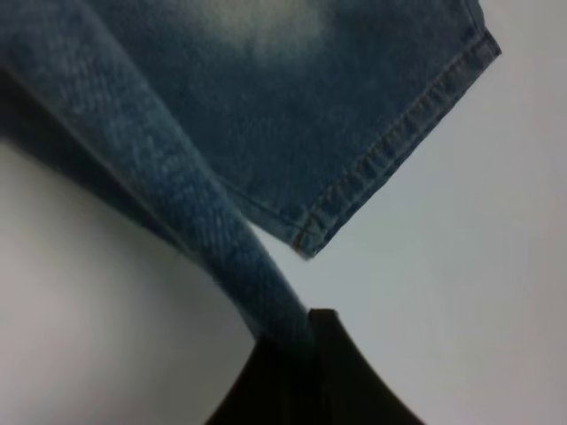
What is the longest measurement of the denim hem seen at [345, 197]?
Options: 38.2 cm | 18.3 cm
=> 18.3 cm
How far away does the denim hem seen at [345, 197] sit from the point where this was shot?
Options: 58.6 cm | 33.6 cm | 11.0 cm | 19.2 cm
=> 33.6 cm
